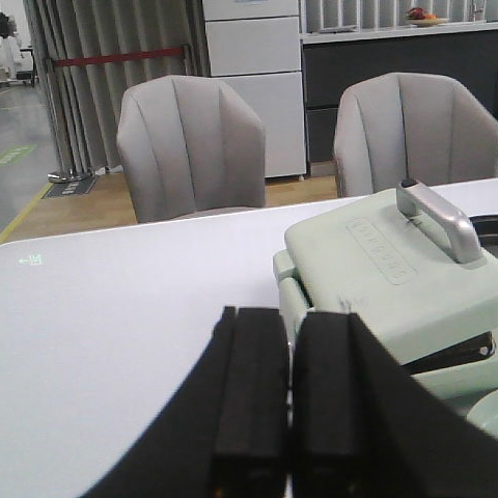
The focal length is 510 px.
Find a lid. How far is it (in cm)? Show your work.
Pixel: (416, 275)
Edge pixels: (313, 308), (478, 243)
Apparent size = sqrt((478 - 313)^2 + (308 - 243)^2) = 177 px
Real size ≈ 15.8 cm
Distance from the camera = focal length * real size / apparent size = 510 * 15.8 / 177 = 45.5 cm
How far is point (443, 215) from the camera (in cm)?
46.2
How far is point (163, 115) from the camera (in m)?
1.694
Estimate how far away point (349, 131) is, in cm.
138.5
